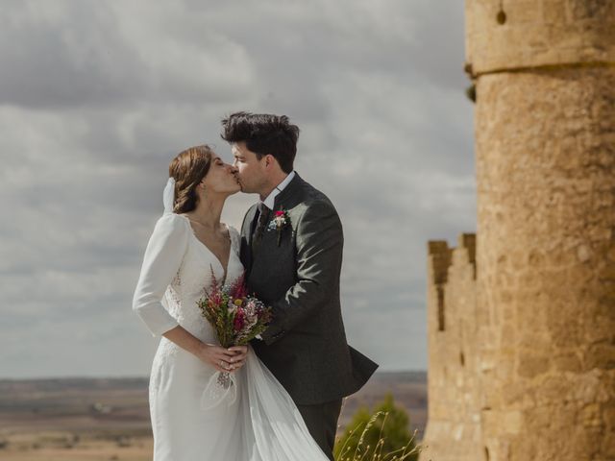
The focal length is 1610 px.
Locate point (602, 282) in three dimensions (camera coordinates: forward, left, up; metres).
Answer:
(10.30, -1.89, -0.34)

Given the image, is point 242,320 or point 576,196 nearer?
point 242,320

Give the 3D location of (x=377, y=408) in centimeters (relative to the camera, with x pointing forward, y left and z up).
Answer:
(3528, -153, -391)

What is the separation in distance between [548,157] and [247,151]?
2610 mm

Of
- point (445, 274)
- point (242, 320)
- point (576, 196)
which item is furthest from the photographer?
point (445, 274)

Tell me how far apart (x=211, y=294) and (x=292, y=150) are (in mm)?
933

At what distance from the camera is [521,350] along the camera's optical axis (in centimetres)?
1046

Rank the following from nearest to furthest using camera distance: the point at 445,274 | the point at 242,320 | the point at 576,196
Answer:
the point at 242,320 < the point at 576,196 < the point at 445,274

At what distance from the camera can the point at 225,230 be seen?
8.77 metres

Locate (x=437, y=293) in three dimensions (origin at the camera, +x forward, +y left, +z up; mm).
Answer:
(25625, -2075, -1003)

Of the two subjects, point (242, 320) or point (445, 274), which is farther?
point (445, 274)

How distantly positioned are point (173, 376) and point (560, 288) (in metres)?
3.08

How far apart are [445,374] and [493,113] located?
14.9 m

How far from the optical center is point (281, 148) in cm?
858

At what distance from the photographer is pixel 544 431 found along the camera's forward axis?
34.1ft

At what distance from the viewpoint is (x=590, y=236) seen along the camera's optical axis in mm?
10305

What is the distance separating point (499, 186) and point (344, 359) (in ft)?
8.30

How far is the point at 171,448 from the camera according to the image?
832 cm

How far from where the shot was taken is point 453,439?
80.8 feet

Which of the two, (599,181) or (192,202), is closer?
(192,202)

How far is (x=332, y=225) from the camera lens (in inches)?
329

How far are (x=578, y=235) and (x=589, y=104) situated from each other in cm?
85

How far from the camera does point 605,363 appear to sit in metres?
10.3
